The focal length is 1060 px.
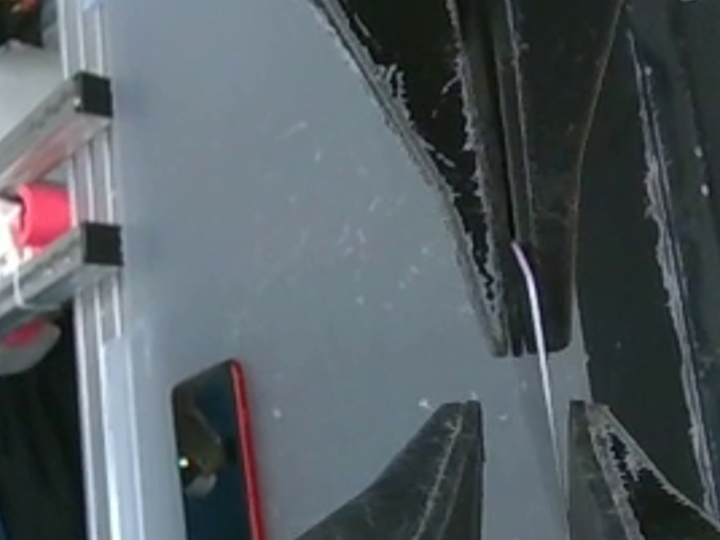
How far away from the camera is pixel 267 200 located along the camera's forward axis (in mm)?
603

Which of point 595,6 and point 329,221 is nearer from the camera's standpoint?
point 595,6

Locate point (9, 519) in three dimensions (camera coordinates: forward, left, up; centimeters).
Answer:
(101.4, 31.4, -22.8)

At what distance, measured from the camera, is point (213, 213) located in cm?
65.1

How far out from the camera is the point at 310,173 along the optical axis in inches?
22.43

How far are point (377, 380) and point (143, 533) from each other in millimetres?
261

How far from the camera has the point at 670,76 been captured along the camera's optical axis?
1.267 feet

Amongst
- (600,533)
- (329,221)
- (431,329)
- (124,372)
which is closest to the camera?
(600,533)

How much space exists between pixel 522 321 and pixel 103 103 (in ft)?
2.117

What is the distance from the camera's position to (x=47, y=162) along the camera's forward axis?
0.834 m

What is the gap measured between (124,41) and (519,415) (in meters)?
0.450

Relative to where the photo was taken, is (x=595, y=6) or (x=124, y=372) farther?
(x=124, y=372)

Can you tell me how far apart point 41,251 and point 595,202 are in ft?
1.626

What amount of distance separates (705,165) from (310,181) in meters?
0.248

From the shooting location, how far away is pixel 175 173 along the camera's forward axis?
0.692m

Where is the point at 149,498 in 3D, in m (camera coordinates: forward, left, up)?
(0.693, 0.131, -0.145)

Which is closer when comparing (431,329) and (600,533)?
(600,533)

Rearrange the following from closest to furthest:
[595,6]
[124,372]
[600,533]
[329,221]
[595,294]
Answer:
[600,533], [595,6], [595,294], [329,221], [124,372]

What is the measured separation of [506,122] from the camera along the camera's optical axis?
137mm

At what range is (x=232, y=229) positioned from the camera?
63.2 centimetres

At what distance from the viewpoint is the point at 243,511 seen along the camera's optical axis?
0.588 metres

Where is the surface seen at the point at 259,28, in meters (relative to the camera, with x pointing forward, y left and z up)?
(0.619, 0.055, 0.137)

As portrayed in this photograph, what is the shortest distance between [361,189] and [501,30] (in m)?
0.406
